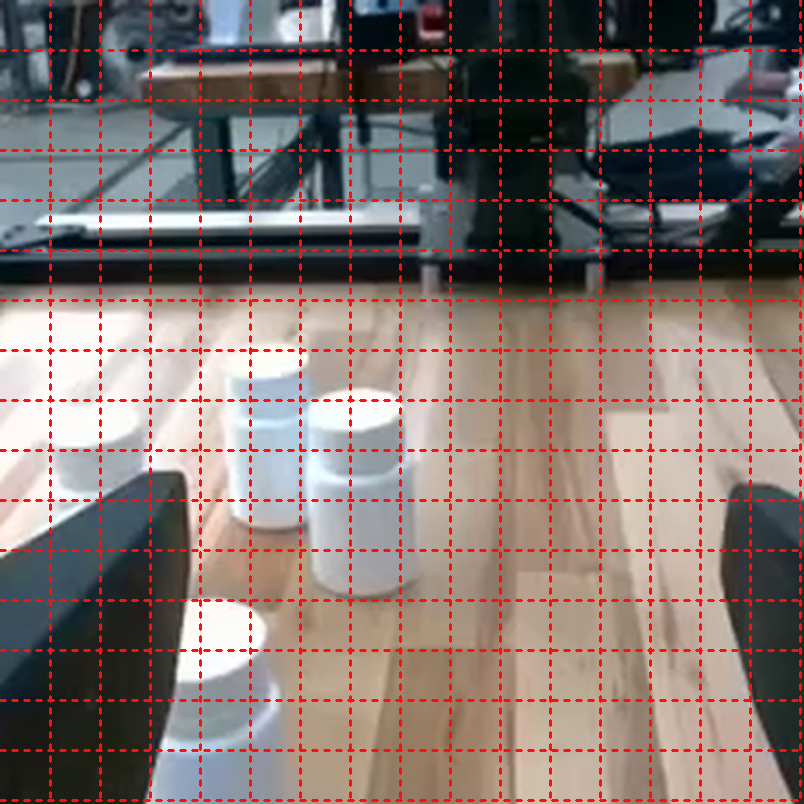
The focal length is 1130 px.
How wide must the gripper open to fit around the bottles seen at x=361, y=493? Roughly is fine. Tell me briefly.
To grasp the bottles seen at x=361, y=493, the gripper must open about 4 cm.

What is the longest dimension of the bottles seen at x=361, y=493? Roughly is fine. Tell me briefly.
Measured end to end, the bottles seen at x=361, y=493 is approximately 8 cm.

